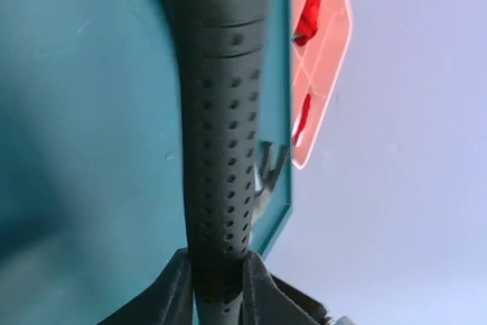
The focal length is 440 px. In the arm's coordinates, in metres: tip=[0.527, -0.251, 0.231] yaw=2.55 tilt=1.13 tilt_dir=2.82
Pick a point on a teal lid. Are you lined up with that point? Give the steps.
Teal lid: at (12, 96)
Going straight down, the gripper lands at: (124, 224)
Offset right in the picture ≈ -0.030 m
Offset up in the picture ≈ 0.062 m
Picture right, in the arm's axes = (cos(yaw), sin(yaw)) = (cos(2.55), sin(2.55)) = (-0.830, 0.558)
Picture up, in the arm's axes = (-sin(yaw), cos(yaw)) = (-0.558, -0.830)
Move = offset right * picture right + offset up * picture up = -0.030 * (-0.830, 0.558) + 0.062 * (-0.558, -0.830) = (-0.010, -0.068) m
Goal = tip + move = (0.527, -0.251) + (-0.010, -0.068) = (0.517, -0.319) m
Distance to move = sqrt((-0.010)^2 + (-0.068)^2) = 0.069 m
Lined up (within 0.02 m)? 0.069 >= 0.02, so no
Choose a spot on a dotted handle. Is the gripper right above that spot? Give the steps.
Dotted handle: at (214, 130)
Going straight down, the gripper lands at: (124, 224)
Offset right in the picture ≈ -0.021 m, after correcting for the viewing angle (in raw pixels, the point is right of the landing spot)
Offset up in the picture ≈ 0.060 m
Picture right, in the arm's axes = (cos(yaw), sin(yaw)) = (cos(2.55), sin(2.55)) = (-0.830, 0.558)
Picture up, in the arm's axes = (-sin(yaw), cos(yaw)) = (-0.558, -0.830)
Move = offset right * picture right + offset up * picture up = -0.021 * (-0.830, 0.558) + 0.060 * (-0.558, -0.830) = (-0.016, -0.062) m
Goal = tip + move = (0.527, -0.251) + (-0.016, -0.062) = (0.511, -0.313) m
Distance to move = sqrt((-0.016)^2 + (-0.062)^2) = 0.064 m
Lined up (within 0.02 m)? 0.064 >= 0.02, so no
